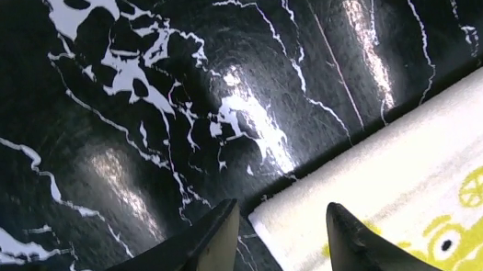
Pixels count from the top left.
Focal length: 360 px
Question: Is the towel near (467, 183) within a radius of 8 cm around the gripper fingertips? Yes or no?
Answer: no

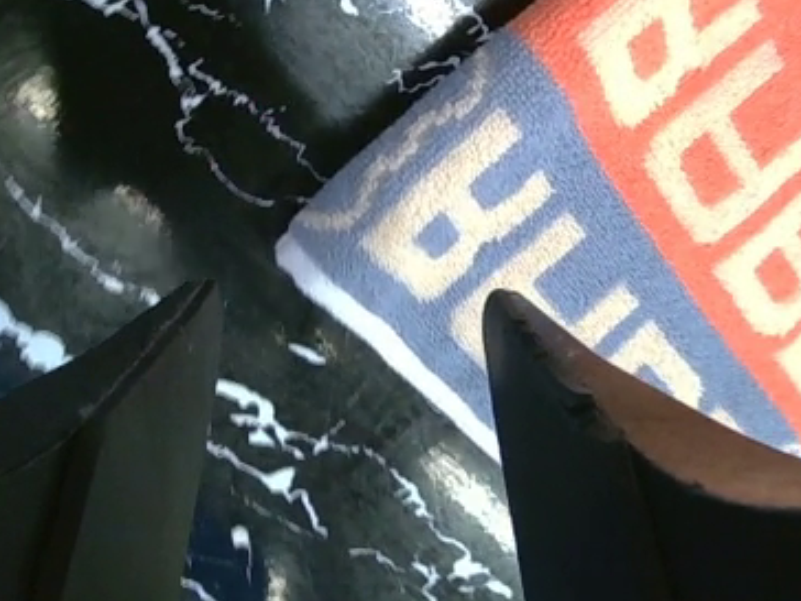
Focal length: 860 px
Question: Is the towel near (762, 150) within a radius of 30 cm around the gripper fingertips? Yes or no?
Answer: yes

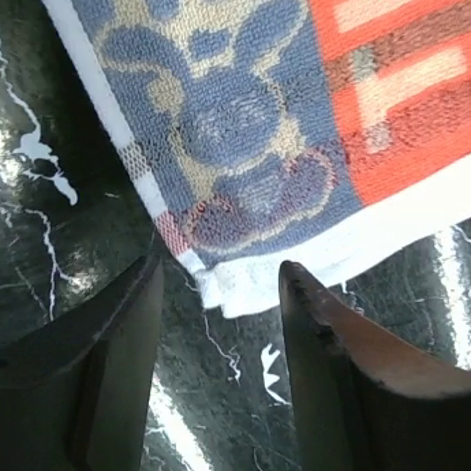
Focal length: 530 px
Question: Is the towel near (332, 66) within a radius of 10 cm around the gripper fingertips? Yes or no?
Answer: yes

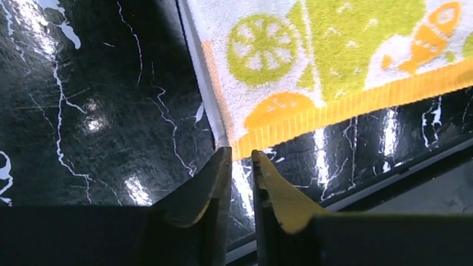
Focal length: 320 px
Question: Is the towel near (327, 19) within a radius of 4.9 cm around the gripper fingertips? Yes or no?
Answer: no

